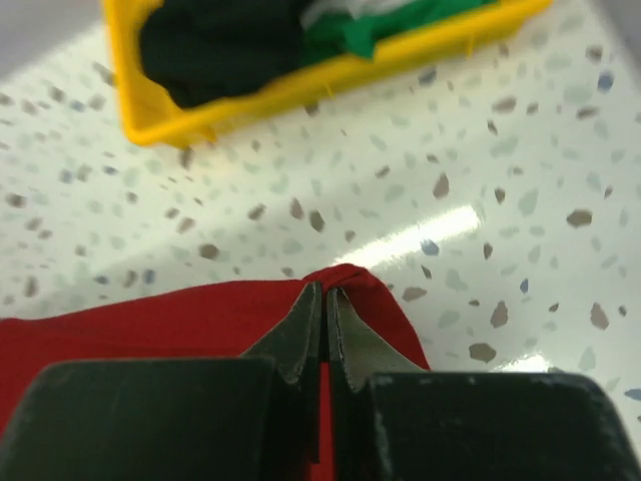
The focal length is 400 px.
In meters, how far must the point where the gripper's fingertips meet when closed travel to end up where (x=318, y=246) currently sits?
0.217

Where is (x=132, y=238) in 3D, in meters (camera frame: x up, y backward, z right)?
(0.008, -0.408, -0.204)

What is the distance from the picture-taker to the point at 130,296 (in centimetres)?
40.2

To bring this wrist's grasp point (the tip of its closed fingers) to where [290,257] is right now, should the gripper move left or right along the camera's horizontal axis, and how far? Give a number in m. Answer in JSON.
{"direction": "left", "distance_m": 0.034}

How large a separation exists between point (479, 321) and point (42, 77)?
54.4cm

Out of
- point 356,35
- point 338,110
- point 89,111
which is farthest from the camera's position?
point 89,111

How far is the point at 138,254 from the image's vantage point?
405 mm

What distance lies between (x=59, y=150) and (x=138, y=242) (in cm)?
15.2

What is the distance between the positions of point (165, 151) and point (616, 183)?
1.372 feet

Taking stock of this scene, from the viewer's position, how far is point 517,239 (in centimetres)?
33.0

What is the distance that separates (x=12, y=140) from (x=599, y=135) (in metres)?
0.610

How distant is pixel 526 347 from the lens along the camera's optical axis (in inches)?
12.60

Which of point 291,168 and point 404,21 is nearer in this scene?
point 404,21

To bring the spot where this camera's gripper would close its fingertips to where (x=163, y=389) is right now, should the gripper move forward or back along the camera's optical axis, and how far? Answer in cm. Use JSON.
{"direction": "back", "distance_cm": 11.7}

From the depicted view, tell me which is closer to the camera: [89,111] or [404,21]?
[404,21]

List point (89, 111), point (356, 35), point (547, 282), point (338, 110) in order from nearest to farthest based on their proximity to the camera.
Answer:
point (356, 35)
point (547, 282)
point (338, 110)
point (89, 111)

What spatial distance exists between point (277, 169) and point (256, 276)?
10.4 centimetres

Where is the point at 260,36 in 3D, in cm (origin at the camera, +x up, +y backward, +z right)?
(13.6, -25.3, -4.4)

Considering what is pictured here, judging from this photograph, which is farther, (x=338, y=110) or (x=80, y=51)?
(x=80, y=51)

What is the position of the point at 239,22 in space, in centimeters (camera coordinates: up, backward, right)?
(14.5, -25.2, -5.7)

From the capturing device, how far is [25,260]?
43.5cm

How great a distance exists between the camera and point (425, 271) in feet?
1.126

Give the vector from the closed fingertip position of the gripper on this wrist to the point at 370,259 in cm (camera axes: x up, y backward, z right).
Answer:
(0.7, -20.5, 3.9)

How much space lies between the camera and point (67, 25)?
454 millimetres

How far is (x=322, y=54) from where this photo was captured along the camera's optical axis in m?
0.311

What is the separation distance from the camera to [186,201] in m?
0.399

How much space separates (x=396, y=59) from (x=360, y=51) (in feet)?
0.121
